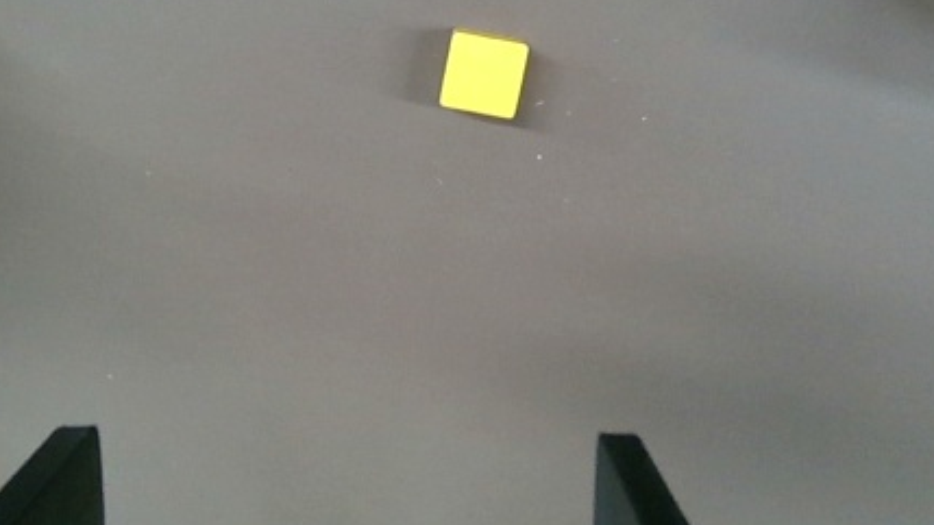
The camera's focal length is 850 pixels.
With the gripper as reference, the yellow block @ (484, 75) sits to the right.
The along-axis distance from the fingertips to the yellow block @ (484, 75) works out to 41 centimeters.
In the wrist camera frame, the gripper points at the yellow block @ (484, 75) by going up.
